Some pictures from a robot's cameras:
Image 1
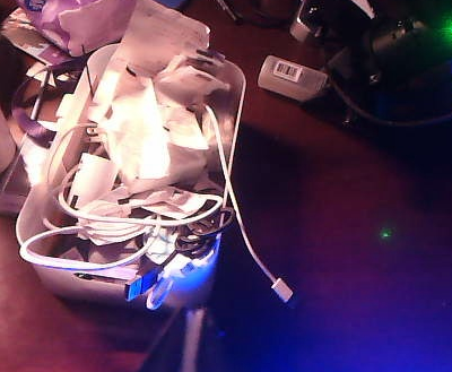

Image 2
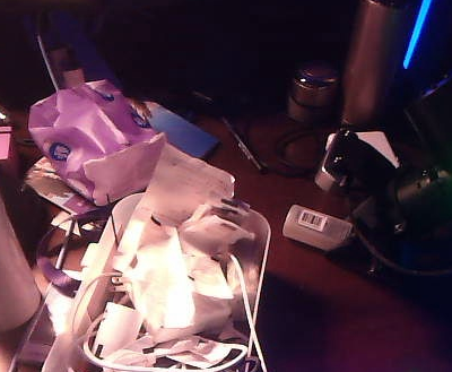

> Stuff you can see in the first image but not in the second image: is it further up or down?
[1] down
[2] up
1
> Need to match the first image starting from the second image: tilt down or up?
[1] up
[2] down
2
